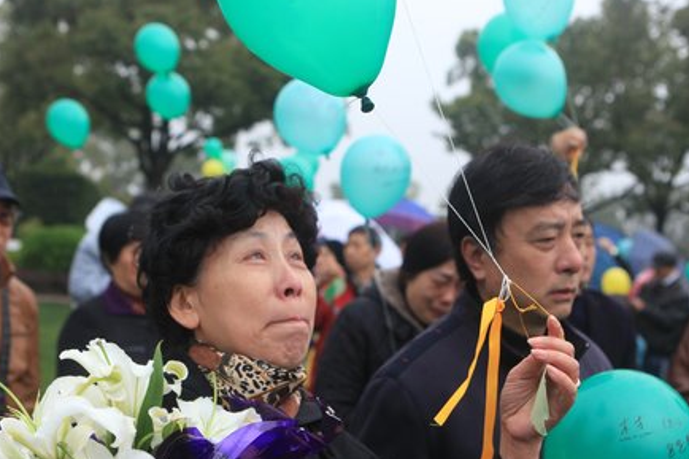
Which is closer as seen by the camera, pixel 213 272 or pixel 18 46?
pixel 213 272

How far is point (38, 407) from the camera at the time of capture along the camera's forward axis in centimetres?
157

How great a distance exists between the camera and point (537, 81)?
454cm

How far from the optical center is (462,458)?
224 cm

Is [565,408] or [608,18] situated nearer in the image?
[565,408]

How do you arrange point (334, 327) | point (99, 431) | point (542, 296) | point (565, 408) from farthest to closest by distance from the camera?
point (334, 327), point (542, 296), point (565, 408), point (99, 431)

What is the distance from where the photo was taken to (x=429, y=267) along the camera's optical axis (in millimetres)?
4167

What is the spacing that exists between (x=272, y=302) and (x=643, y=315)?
7682mm

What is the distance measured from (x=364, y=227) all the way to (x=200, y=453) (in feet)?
16.6

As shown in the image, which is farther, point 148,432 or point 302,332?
point 302,332

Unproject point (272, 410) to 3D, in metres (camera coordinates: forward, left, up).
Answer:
(1.72, 0.14, -0.36)

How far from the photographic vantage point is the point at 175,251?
1.97m

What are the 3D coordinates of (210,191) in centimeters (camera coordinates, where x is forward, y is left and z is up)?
(201, 31, 9)

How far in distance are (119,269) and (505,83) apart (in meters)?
2.19

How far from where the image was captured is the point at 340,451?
194 cm

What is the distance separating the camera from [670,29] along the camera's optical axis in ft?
94.9

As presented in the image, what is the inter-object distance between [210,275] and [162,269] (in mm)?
139

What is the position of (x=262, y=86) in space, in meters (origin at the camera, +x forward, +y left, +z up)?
(27.43, 2.56, 4.46)

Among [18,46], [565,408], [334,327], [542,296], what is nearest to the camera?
[565,408]

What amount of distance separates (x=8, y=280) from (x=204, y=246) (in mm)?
2370

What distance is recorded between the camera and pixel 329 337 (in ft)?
14.3

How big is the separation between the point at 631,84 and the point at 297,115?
25639 millimetres

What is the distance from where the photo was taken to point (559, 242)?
2.39 metres
